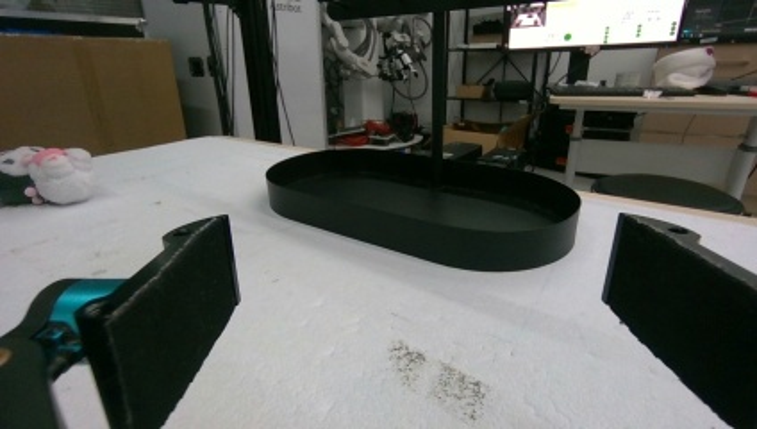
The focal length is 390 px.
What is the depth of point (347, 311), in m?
0.219
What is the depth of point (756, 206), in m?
1.986
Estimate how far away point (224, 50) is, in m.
1.538
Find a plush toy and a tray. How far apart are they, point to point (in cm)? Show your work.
Plush toy: pixel (50, 176), depth ≈ 37.9 cm
Tray: pixel (429, 210), depth ≈ 35.9 cm
Difference in the image plane ≈ 37.1 cm
Depth difference = 37.9 - 35.9 = 2.0 cm
Total distance = √(difference in the image plane² + depth difference²) = √(37.1² + 2.0²) = 37.2 cm
